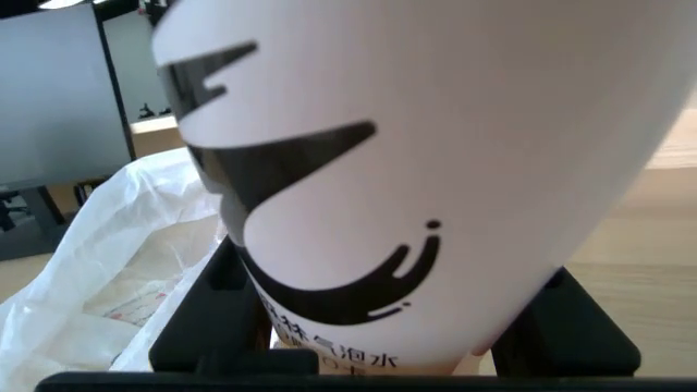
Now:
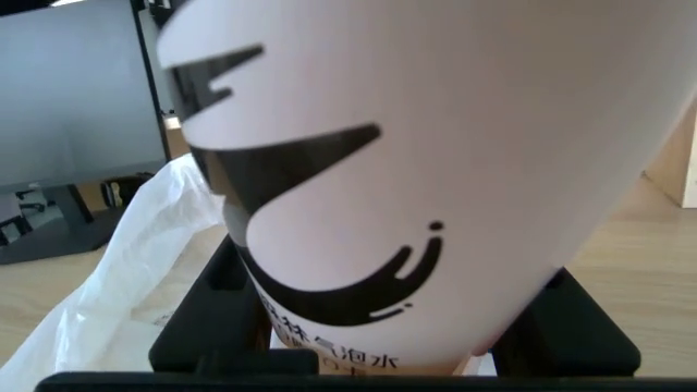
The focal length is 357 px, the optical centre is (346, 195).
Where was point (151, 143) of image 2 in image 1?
[117, 147]
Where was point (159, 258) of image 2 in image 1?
[114, 256]
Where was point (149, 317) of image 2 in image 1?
[101, 310]
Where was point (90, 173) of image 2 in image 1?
[58, 176]
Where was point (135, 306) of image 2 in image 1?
[87, 301]
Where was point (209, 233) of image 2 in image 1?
[168, 232]
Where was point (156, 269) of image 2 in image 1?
[110, 266]
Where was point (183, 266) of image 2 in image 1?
[139, 263]
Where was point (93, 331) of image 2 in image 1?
[40, 323]
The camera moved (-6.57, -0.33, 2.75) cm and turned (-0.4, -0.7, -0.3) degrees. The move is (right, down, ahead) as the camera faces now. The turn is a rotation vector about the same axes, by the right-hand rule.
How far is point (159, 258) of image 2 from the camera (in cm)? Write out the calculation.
Match in image 1: (114, 256)
Lens distortion: small
Without the rotation = (114, 256) rotated by (0.4, 0.7, 0.3) degrees = (120, 252)
Shift in x = 120 - 159 = -39 px
Pixels from centre = 120 - 346 = -226 px
Depth = (focal length · move right - pixels from centre · move ahead) / shift = (357 · (-6.57) - (-226) · 2.75) / (-39) = (-2345.49 - (-621.5)) / (-39) = -1723.99 / (-39) = 44.2 cm
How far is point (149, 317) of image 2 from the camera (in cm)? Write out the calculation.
Match in image 1: (101, 310)
Lens distortion: small
Without the rotation = (101, 310) rotated by (0.4, 0.7, 0.3) degrees = (107, 305)
Shift in x = 107 - 149 = -42 px
Pixels from centre = 107 - 346 = -239 px
Depth = (focal length · move right - pixels from centre · move ahead) / shift = (357 · (-6.57) - (-239) · 2.75) / (-42) = (-2345.49 - (-657.25)) / (-42) = -1688.24 / (-42) = 40.2 cm
